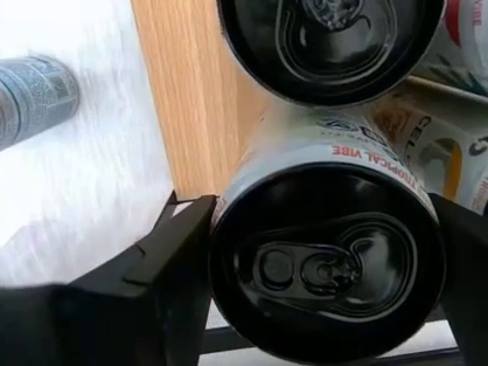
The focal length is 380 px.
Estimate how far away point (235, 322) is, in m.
0.089
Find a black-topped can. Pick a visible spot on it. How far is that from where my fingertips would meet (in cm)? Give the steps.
Where the fingertips would meet: pixel (321, 219), depth ≈ 10.9 cm
Black-topped can: pixel (329, 8), depth ≈ 9.0 cm
Ahead = object depth − fingertip depth = 9.0 − 10.9 = -1.9 cm
Right of the fingertips ≈ 0.0 cm
Down from the fingertips ≈ -5.3 cm
Total distance = √(ahead² + right² + down²) = √((-1.9)² + 0.0² + (-5.3)²) = 5.6 cm
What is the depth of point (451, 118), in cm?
14.5
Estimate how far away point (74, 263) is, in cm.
32.9
